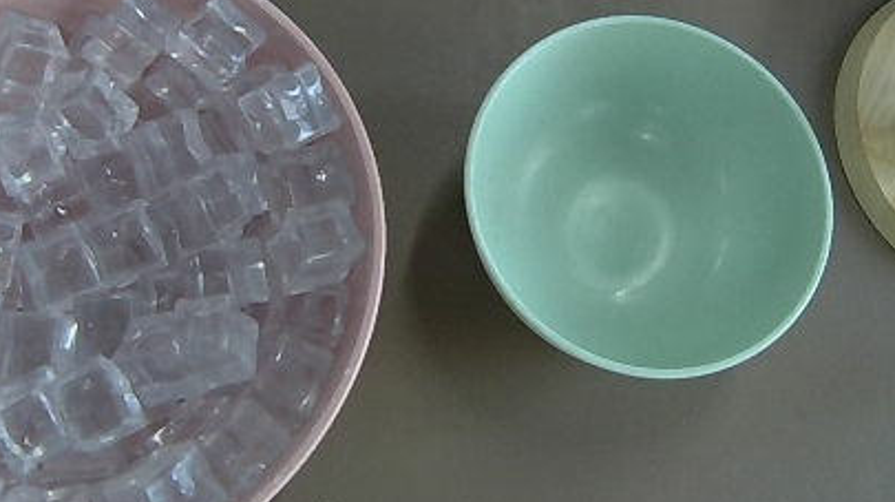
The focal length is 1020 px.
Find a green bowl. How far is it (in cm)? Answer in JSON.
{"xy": [646, 186], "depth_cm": 40.8}
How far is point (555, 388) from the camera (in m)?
0.395
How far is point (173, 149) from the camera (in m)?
0.343
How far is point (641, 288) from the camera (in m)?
0.396
